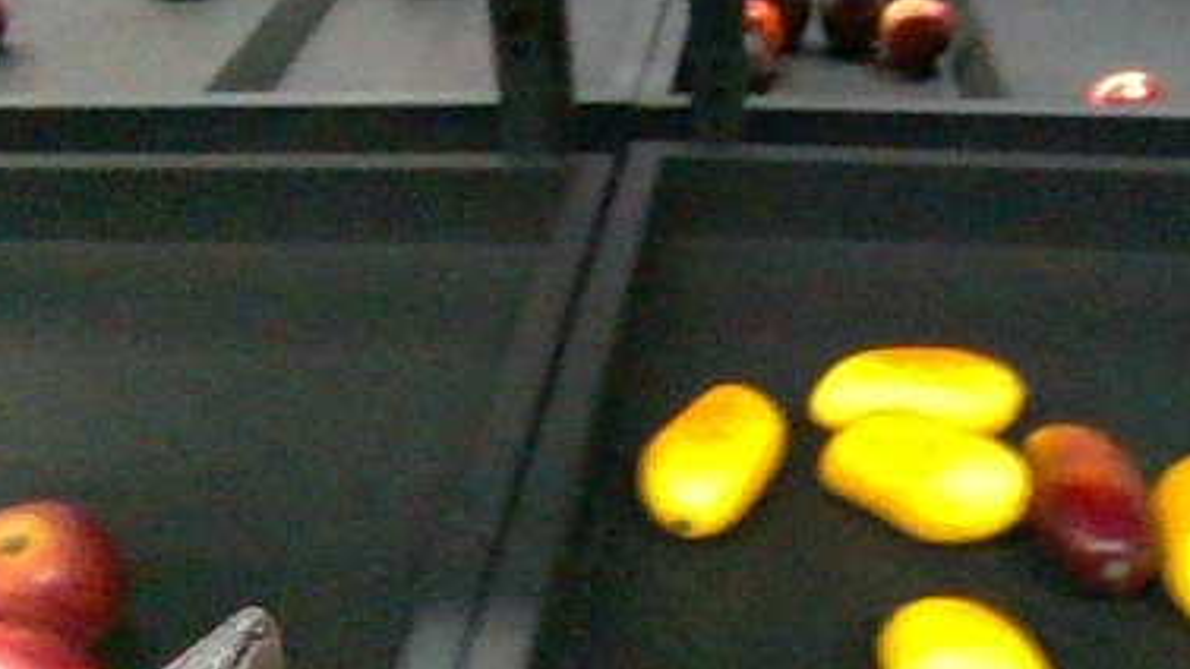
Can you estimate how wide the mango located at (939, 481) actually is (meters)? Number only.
0.066

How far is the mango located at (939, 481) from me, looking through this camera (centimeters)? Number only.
67.8

